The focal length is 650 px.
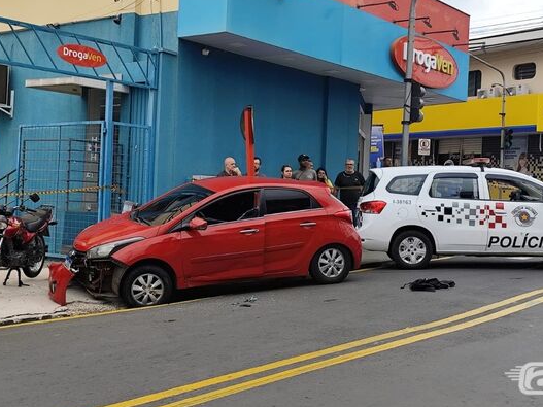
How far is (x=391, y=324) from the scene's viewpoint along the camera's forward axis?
278 inches

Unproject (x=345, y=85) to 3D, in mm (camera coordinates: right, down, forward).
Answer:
(1899, -3032, 16474)

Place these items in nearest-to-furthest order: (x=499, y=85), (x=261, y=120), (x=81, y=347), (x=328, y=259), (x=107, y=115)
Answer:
(x=81, y=347) → (x=328, y=259) → (x=107, y=115) → (x=261, y=120) → (x=499, y=85)

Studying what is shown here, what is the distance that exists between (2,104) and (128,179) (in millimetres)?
4167

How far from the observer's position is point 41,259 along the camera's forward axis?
9859 mm

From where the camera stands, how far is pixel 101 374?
536 cm

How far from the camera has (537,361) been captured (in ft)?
18.6

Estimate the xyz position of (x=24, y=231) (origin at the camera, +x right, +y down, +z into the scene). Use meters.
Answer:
(-3.46, 0.39, 9.17)

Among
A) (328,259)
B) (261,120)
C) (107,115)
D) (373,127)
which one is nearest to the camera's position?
(328,259)

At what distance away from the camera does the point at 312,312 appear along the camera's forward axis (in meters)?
7.72

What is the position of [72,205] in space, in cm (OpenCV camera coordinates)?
(-391, 4, 1283)

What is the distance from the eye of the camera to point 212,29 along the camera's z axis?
459 inches

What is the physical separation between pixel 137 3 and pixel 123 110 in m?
2.16

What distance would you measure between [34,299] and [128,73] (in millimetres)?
5624

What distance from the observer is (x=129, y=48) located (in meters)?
12.1

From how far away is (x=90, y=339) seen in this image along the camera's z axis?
657cm

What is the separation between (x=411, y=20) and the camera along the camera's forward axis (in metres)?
14.1

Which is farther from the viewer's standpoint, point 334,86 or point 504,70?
point 504,70

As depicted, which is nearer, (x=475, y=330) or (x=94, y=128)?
(x=475, y=330)

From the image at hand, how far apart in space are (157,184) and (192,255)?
4.14 meters

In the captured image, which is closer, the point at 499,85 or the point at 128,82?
the point at 128,82

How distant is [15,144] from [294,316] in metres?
9.63

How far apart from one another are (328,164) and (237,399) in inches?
468
